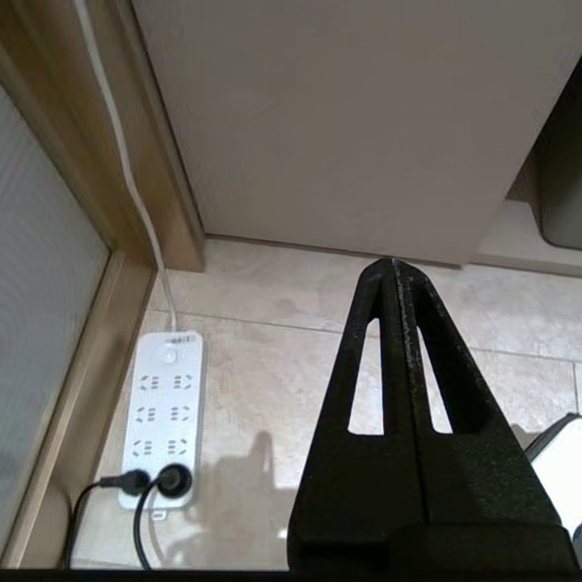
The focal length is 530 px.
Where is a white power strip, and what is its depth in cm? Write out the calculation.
Position in the image: (166, 402)
Edge pixels: (158, 509), (167, 332)
Apparent span = sqrt((167 - 158)^2 + (509 - 332)^2) = 177 px
Actual span: about 24.5 cm
Distance from the camera = focal length * actual span / apparent span = 530 * 24.5 / 177 = 73.4 cm
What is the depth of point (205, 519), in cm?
68.9
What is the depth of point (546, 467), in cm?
48.9
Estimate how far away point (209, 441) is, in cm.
73.3
